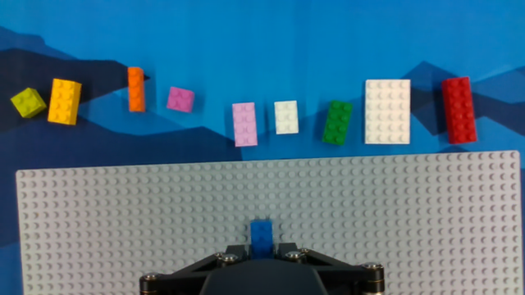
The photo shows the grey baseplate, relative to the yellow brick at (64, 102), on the right.
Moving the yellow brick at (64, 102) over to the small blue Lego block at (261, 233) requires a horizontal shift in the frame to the right.
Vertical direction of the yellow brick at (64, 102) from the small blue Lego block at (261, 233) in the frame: up
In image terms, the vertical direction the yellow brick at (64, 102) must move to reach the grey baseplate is down.
